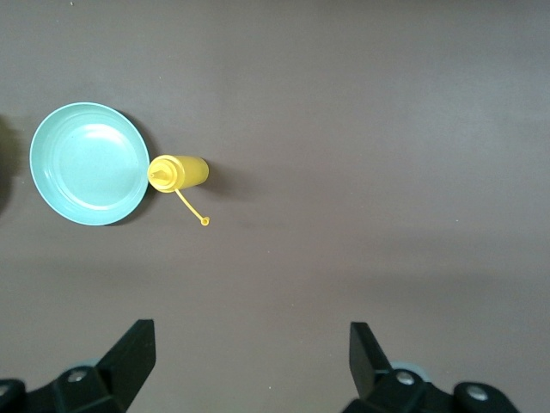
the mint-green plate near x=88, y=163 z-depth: 55.6 centimetres
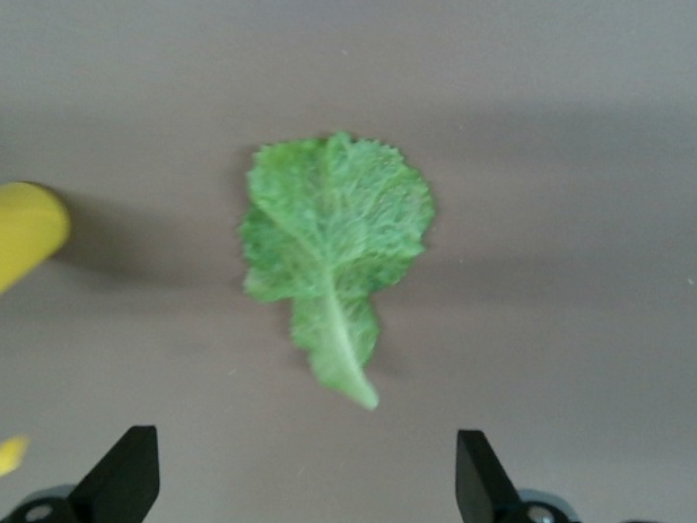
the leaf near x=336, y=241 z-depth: 30.2 centimetres
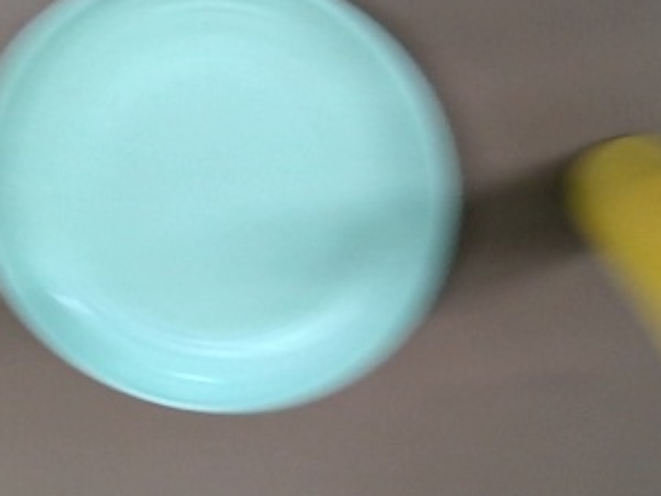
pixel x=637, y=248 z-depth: 29.1 centimetres
